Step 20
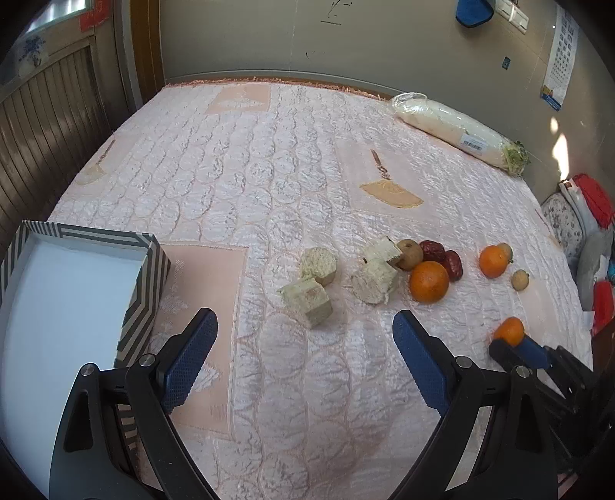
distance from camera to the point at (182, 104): 32.2 cm
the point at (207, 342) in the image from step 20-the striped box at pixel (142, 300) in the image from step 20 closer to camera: The point at (207, 342) in the image from step 20
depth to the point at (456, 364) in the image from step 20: 6.5 cm
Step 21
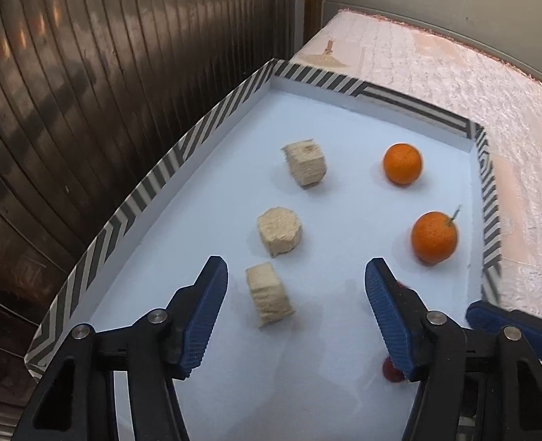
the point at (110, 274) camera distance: 15.6 cm
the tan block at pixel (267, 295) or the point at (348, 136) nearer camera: The tan block at pixel (267, 295)
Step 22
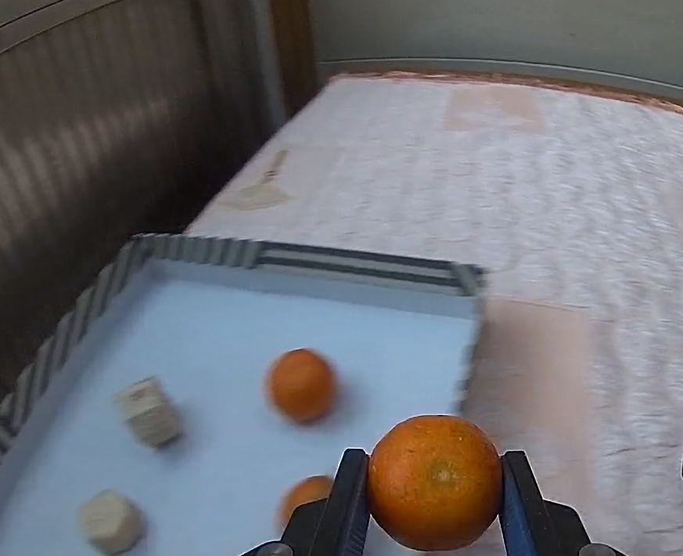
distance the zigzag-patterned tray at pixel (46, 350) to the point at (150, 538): 12.3 cm
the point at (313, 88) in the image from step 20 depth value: 39.5 cm
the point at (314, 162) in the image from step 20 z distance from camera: 25.2 cm
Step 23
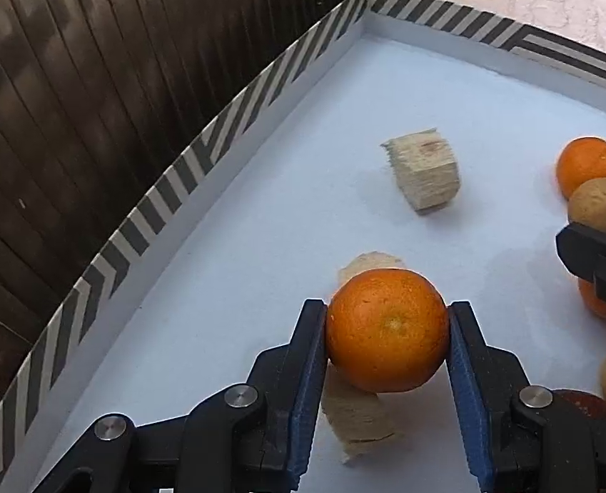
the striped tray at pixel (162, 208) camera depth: 16.5 cm
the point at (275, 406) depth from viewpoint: 8.3 cm
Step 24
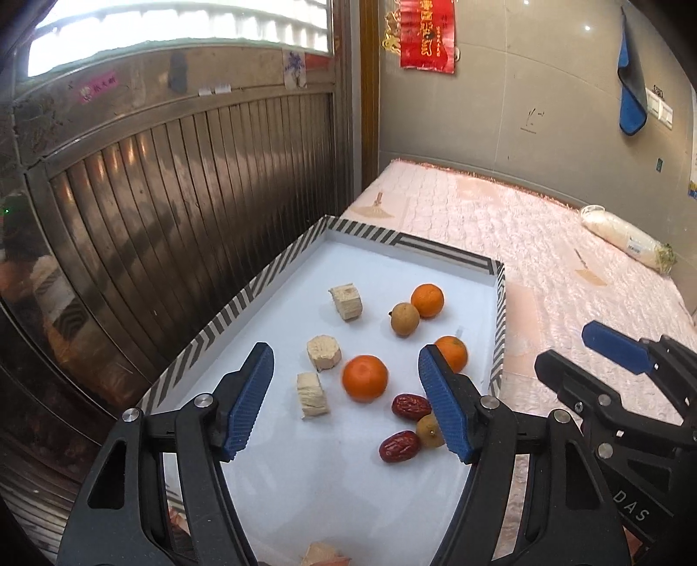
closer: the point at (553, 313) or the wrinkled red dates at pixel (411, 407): The wrinkled red dates at pixel (411, 407)
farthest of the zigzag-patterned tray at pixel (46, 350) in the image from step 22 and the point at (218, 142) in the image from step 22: The point at (218, 142) in the image from step 22
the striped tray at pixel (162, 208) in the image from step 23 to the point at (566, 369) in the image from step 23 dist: 16.3 cm
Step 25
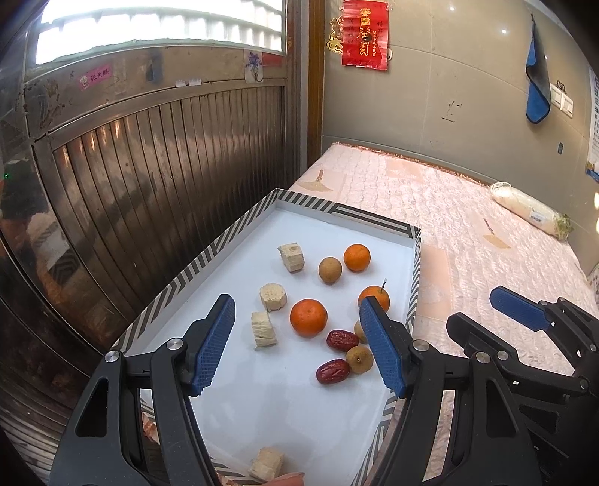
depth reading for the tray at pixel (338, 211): 32.3 cm
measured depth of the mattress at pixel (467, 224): 36.3 cm
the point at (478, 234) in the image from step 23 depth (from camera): 16.9 cm
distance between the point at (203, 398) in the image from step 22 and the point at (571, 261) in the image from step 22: 23.0 cm
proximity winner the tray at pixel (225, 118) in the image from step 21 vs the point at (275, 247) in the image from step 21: The point at (275, 247) in the image from step 21
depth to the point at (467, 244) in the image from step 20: 21.6 cm
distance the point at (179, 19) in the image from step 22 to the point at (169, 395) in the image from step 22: 47.9 cm
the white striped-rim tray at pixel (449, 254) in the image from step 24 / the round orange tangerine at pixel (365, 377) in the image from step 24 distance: 17.8 cm
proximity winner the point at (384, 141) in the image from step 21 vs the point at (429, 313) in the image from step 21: The point at (429, 313) in the image from step 21
